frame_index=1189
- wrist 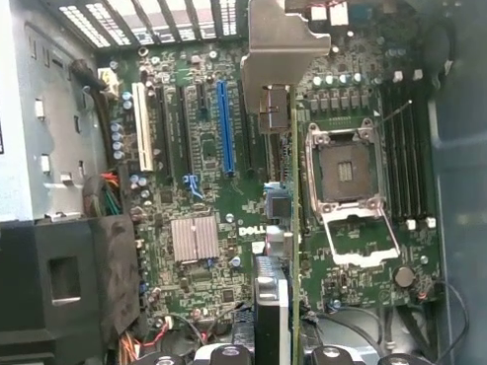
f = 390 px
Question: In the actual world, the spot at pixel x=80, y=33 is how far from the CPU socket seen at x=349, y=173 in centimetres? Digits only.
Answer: 28.3

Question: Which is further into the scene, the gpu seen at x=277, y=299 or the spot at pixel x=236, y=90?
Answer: spot at pixel x=236, y=90

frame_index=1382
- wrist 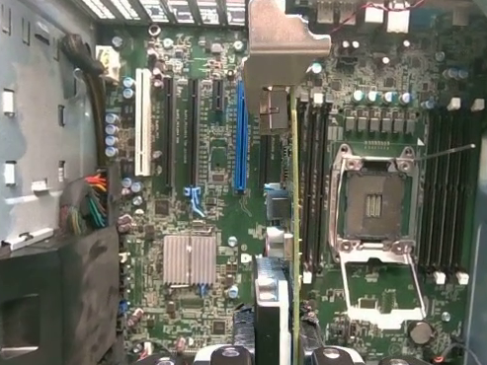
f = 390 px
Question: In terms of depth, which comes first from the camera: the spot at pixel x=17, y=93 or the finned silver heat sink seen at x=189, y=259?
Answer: spot at pixel x=17, y=93

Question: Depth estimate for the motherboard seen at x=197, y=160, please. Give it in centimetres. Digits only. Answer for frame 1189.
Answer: 39.6

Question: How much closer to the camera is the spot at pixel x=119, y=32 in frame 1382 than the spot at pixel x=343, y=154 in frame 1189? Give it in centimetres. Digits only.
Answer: 6.4

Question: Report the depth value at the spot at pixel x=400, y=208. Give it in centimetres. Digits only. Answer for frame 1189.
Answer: 39.0

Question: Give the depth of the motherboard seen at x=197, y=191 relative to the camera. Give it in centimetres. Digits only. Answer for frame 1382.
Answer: 32.8

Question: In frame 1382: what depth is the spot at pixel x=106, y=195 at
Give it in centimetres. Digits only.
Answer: 31.3

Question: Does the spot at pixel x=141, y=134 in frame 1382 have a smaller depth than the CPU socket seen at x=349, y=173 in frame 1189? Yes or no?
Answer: yes

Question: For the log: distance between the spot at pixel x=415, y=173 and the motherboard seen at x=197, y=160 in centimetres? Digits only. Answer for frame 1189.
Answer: 22.2

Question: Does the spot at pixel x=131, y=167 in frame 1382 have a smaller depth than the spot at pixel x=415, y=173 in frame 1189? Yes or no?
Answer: yes

